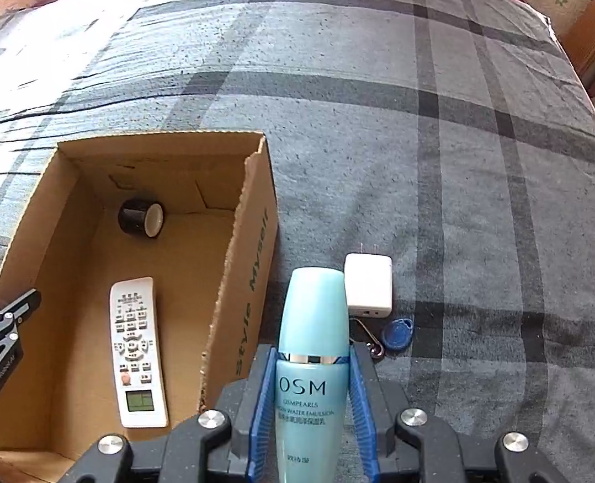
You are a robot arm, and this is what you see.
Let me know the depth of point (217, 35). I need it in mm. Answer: 499 mm
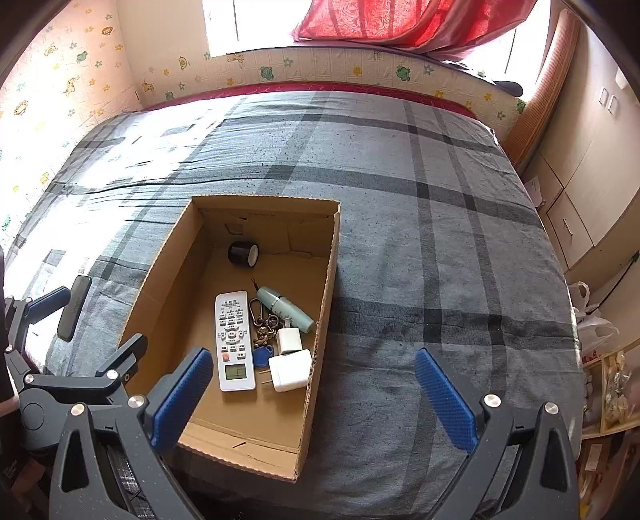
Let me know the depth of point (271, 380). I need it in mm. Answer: 287 mm
